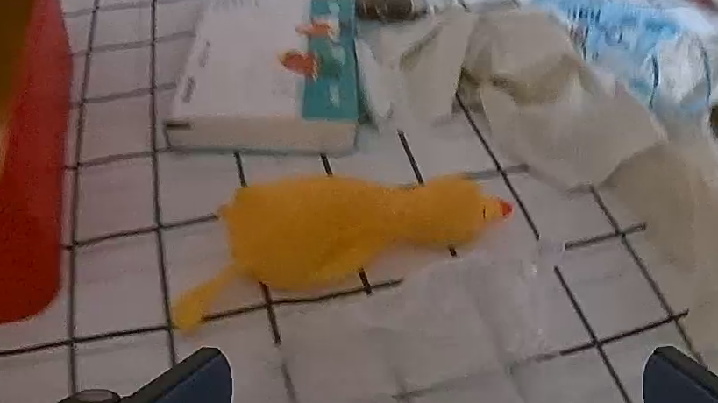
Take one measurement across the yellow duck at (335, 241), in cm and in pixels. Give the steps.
Real span ≈ 3.8 cm
Edges: (315, 177), (347, 278)
Span in the image = √((347 - 315)² + (278 - 177)²) = 106 px
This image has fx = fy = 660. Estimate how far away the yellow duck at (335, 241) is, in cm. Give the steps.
Distance = focal length × real span / span in the image = 660 × 3.8 / 106 = 23.7 cm
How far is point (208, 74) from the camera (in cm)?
28.7
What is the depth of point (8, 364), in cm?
19.5
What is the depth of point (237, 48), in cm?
30.2
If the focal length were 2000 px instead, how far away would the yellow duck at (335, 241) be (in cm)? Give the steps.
Distance = focal length × real span / span in the image = 2000 × 3.8 / 106 = 71.7 cm
